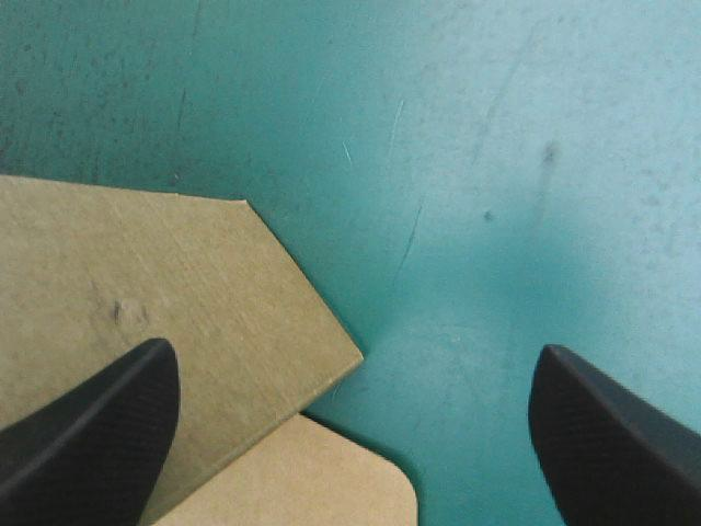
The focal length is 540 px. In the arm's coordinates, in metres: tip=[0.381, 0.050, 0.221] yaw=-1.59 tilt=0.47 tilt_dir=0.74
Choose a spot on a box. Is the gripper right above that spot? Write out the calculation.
Box: at (164, 285)
Going straight down, the gripper lands at: (448, 299)
Gap right in the image ≈ -0.079 m
Gap up in the image ≈ 0.012 m
Image right, in the arm's axes = (cos(yaw), sin(yaw)) = (cos(-1.59), sin(-1.59)) = (-0.019, -1.000)
Image up, in the arm's axes = (-sin(yaw), cos(yaw)) = (1.000, -0.019)
Move = gap right · image right + gap up · image up = -0.079 · (-0.019, -1.000) + 0.012 · (1.000, -0.019) = (0.014, 0.079) m
Goal = tip + move = (0.381, 0.050) + (0.014, 0.079) = (0.395, 0.129) m
Length of the move = √(0.014² + 0.079²) = 0.080 m
Lined up (within 0.02 m)? 0.080 ≥ 0.02, so no
